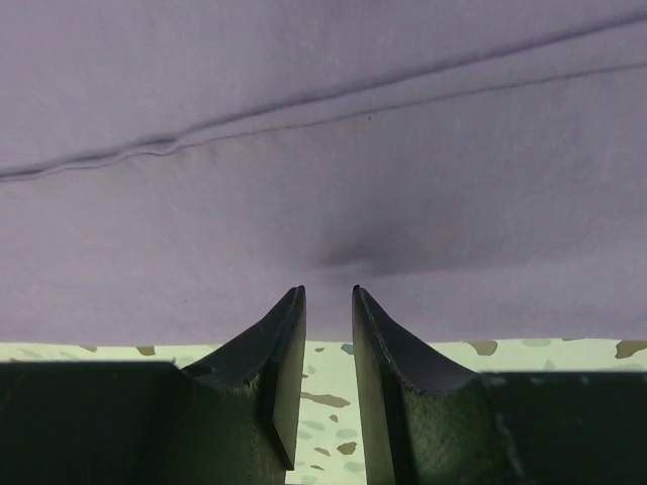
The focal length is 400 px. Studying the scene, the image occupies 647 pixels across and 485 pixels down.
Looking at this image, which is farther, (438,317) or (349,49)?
(438,317)

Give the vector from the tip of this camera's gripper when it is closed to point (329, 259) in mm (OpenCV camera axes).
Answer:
(0, -14, 14)

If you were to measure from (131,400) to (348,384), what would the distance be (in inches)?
7.79

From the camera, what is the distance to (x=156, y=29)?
0.382ft

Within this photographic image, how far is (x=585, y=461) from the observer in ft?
0.095

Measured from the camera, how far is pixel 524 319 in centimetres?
16.9

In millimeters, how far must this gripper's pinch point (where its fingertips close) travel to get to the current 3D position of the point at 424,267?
41

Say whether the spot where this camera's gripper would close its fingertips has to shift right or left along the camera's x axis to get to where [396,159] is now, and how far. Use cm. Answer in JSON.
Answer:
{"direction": "right", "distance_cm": 2.3}

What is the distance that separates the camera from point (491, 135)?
0.401ft

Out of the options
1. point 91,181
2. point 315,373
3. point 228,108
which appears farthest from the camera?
point 315,373

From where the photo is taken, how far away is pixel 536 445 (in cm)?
3.0

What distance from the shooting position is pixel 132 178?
151mm

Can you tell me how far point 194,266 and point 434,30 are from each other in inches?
5.17

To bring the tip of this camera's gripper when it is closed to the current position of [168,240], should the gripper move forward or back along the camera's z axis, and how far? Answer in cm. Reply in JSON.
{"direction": "forward", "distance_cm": 2.0}

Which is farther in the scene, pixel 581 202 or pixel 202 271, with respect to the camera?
pixel 202 271

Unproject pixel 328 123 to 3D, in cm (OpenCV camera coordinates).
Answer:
(-0.1, -4.0, 12.7)

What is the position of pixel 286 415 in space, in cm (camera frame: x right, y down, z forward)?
(-1.1, 4.2, 9.9)

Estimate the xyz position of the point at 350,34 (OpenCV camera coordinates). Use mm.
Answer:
(5, -60, 110)

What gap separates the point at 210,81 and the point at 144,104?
0.026 meters

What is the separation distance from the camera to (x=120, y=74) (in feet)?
0.415

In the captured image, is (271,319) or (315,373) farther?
(315,373)

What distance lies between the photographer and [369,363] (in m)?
0.096

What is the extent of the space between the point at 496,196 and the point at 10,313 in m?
0.258

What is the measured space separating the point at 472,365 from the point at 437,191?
0.100 m

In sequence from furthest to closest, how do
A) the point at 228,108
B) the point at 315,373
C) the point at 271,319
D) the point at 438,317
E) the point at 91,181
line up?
the point at 315,373 → the point at 438,317 → the point at 91,181 → the point at 228,108 → the point at 271,319

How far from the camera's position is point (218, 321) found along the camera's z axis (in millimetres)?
200
